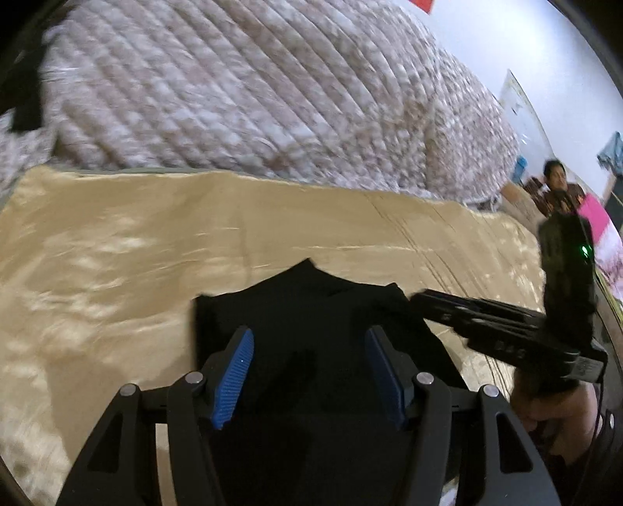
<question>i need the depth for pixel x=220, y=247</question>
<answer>9.8 inches.</answer>
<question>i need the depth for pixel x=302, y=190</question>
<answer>15.5 inches.</answer>
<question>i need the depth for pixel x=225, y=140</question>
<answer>14.0 inches.</answer>
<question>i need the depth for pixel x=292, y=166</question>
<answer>17.0 inches.</answer>
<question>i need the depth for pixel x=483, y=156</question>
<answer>24.4 inches.</answer>
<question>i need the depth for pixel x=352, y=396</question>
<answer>6.1 inches.</answer>
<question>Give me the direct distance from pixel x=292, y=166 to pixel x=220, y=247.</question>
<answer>10.3 inches.</answer>
